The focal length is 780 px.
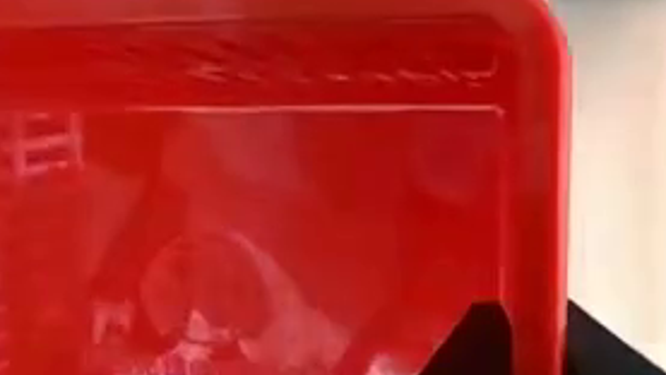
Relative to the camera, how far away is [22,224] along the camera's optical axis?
0.212 meters

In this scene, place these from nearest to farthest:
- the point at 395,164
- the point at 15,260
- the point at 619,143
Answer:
the point at 395,164
the point at 15,260
the point at 619,143

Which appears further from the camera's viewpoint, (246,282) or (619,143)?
(619,143)

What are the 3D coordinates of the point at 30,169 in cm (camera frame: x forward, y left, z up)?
(21.0, 7.5, 0.4)

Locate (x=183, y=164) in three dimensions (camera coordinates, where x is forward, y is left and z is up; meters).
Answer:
(0.198, 0.035, 0.005)

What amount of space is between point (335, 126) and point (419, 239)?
0.033 metres

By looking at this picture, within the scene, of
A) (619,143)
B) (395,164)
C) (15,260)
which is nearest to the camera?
(395,164)

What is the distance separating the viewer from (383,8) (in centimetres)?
8.3

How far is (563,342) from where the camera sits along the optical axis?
80mm

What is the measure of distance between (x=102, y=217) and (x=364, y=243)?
0.226ft

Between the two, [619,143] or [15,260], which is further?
[619,143]

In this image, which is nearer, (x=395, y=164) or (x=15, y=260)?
(x=395, y=164)

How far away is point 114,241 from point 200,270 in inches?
0.96

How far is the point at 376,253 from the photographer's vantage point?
0.183 meters

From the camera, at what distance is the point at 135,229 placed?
0.204 metres

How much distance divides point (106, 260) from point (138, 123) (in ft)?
0.117

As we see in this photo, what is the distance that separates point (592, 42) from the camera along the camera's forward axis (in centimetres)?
30.6

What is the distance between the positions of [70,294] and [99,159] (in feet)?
0.117

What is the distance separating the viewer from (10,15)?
4.07 inches

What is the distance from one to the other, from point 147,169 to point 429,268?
0.244 feet

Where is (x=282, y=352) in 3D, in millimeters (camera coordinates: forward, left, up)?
(191, 11, -40)

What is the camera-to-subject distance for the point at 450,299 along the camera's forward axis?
0.580 feet

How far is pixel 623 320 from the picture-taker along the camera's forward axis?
0.278 m
